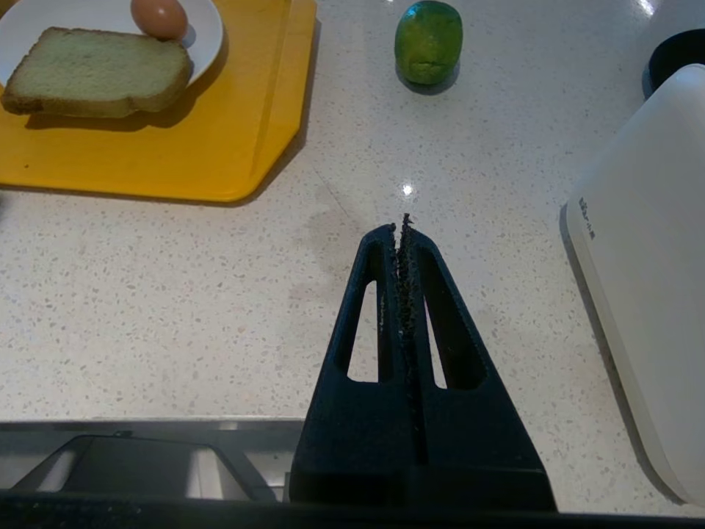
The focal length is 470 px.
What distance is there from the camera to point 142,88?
0.383 m

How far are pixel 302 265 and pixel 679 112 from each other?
0.832 feet

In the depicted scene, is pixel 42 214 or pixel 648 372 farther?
pixel 42 214

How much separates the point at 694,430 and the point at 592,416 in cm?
7.1

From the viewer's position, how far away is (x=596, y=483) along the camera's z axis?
0.993 feet

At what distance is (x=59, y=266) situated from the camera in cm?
34.4

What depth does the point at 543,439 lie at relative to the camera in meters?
0.313

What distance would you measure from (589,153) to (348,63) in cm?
24.5

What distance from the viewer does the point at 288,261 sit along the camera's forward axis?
0.359 m

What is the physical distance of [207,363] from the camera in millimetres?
319

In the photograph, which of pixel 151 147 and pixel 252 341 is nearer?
pixel 252 341

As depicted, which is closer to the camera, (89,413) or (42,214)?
(89,413)

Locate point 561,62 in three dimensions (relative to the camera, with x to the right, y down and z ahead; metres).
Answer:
(0.218, -0.210, 0.489)

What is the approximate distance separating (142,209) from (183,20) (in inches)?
7.52

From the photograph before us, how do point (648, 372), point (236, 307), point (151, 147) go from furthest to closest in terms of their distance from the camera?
point (151, 147)
point (236, 307)
point (648, 372)

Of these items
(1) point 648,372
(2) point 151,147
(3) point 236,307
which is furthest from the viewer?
(2) point 151,147

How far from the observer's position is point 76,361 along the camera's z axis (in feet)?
1.028

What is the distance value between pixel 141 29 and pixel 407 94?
25.5 centimetres

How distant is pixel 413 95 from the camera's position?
452 mm

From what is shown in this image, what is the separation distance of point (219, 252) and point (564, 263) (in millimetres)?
272

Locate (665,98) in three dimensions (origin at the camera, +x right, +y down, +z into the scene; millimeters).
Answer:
(178, -94, 266)

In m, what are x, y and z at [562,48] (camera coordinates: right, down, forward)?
(0.223, -0.230, 0.500)

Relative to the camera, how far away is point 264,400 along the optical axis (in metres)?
0.311
